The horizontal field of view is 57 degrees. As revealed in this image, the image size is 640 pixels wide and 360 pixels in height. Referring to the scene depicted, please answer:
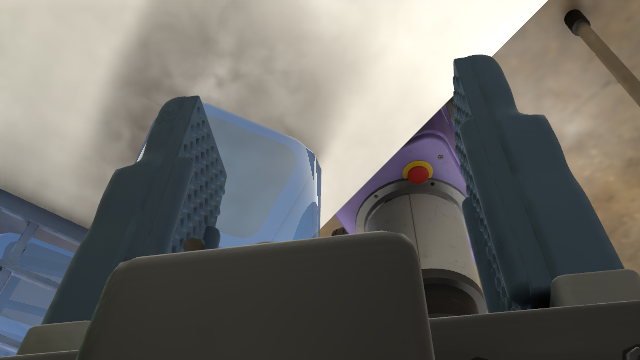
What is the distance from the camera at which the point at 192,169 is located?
0.433ft

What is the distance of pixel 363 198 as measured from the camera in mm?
960

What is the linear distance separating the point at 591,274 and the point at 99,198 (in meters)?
0.52

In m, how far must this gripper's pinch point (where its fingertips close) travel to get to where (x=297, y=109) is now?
0.33

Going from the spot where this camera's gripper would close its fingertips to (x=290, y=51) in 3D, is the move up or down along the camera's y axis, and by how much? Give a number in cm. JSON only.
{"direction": "up", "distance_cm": 8.3}

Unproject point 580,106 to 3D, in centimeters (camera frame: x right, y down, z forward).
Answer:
(58.2, -16.4, 130.4)

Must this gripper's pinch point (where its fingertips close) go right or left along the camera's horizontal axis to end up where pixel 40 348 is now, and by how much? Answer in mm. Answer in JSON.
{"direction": "left", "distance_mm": 47}

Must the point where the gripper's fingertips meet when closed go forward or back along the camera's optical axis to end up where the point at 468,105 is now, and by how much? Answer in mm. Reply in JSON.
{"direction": "back", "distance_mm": 29}

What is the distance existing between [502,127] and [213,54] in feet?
1.20

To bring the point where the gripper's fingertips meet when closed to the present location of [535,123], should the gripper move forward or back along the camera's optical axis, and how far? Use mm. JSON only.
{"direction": "back", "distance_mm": 40}

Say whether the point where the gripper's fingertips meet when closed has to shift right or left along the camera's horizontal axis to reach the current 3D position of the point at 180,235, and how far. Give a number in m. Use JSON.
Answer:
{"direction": "left", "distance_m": 0.033}

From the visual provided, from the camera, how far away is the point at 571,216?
0.314 ft

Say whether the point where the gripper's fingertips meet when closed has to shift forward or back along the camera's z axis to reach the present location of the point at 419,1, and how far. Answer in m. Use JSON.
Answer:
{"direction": "forward", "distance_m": 0.266}

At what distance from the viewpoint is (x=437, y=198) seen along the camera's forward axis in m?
0.92

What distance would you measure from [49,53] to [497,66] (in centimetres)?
41.1

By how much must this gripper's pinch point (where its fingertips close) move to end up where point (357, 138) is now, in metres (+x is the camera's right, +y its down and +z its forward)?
(0.029, -0.020, 0.341)

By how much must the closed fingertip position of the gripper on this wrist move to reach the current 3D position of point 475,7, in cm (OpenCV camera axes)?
(11.0, -11.0, 26.8)

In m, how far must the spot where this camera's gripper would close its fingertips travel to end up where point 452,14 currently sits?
0.31

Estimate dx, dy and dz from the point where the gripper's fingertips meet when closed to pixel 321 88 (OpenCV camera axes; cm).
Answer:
(-0.2, -5.8, 31.2)

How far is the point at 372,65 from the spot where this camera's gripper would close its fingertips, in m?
0.31
